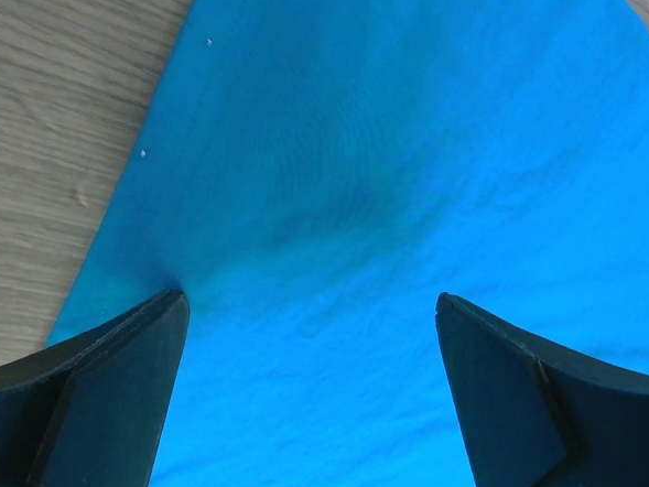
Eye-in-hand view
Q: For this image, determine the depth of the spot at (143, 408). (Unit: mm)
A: Depth: 110 mm.
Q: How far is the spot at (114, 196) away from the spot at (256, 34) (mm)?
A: Best guess: 65 mm.
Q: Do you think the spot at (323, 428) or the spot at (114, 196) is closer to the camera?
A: the spot at (114, 196)
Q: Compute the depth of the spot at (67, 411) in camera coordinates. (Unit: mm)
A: 76 mm, roughly.
